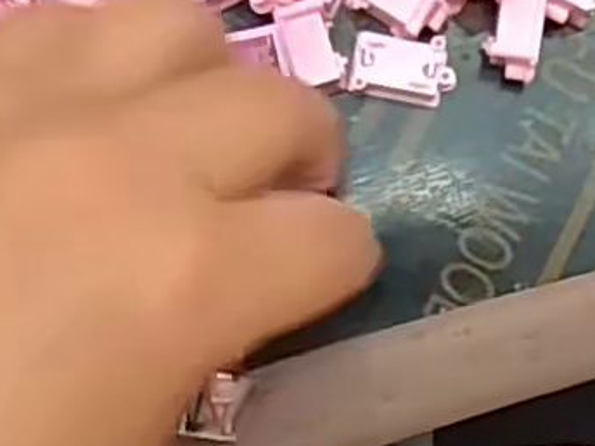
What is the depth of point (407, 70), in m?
0.300
